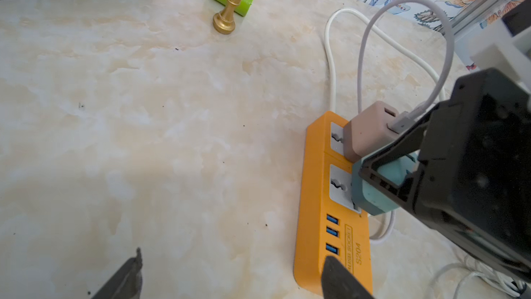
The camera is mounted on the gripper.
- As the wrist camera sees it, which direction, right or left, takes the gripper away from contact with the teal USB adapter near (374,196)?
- Left
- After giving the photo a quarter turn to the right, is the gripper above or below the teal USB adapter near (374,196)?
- Above
